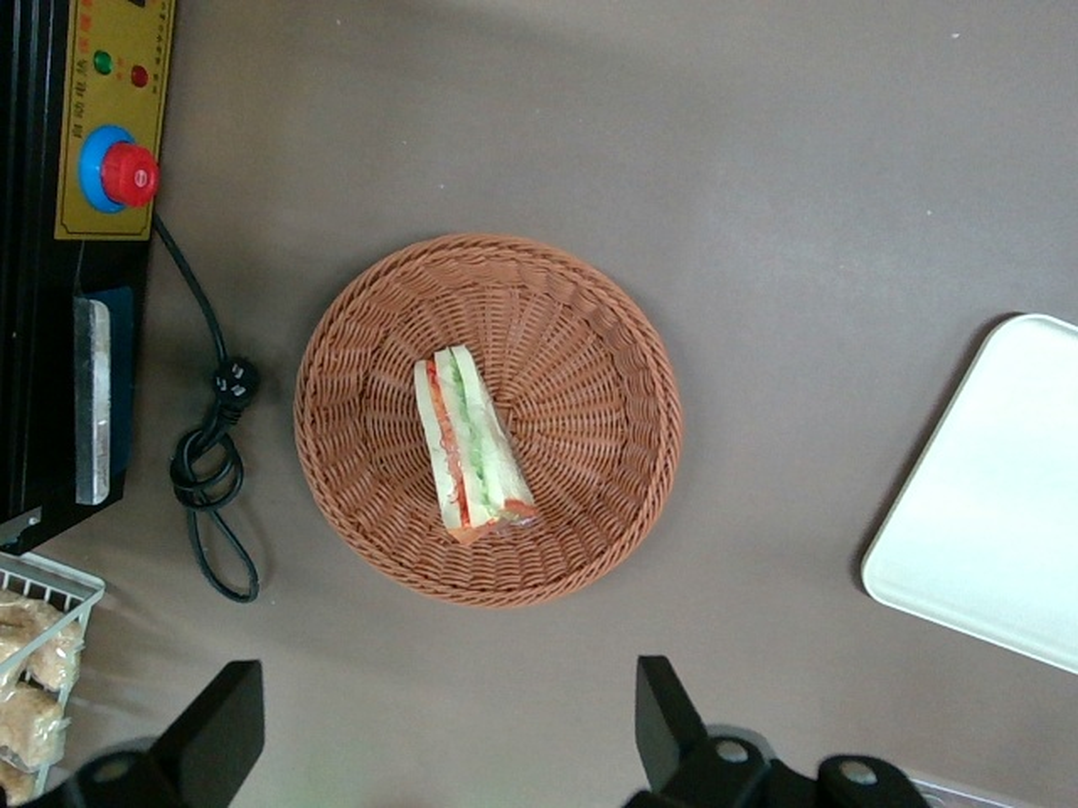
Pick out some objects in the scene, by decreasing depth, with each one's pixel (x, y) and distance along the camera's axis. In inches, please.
- plastic-wrapped bread: [54, 665], 23.6 in
- white wire basket: [74, 593], 23.5 in
- white tray: [981, 539], 21.6 in
- brown wicker basket: [583, 386], 20.6 in
- wrapped sandwich: [480, 487], 17.3 in
- black machine: [83, 81], 16.1 in

